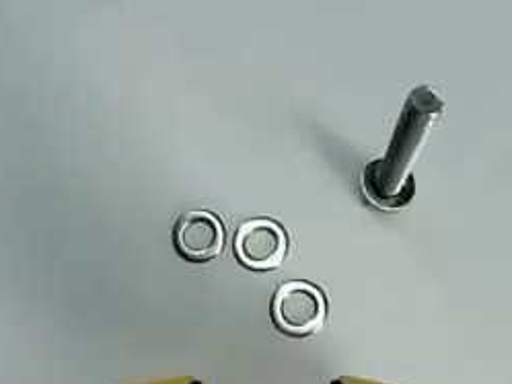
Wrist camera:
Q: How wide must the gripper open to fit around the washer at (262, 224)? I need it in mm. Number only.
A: 19
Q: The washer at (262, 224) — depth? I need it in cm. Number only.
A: 15.3
